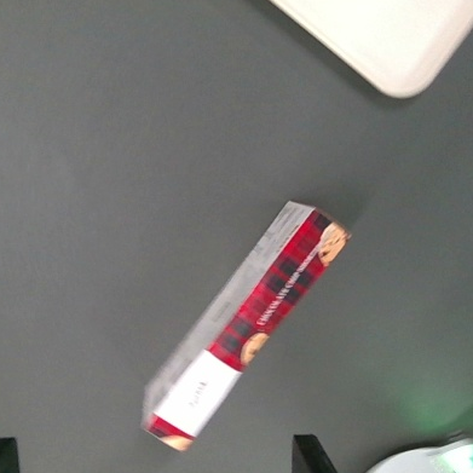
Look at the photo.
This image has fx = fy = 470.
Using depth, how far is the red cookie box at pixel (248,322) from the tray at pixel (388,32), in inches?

Roughly 11.3 inches.

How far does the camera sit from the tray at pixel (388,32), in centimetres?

The depth is 41.1 centimetres.

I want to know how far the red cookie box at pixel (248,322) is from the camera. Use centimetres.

37.6 centimetres, roughly.

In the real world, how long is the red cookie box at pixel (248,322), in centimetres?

About 23.2 centimetres, I think.

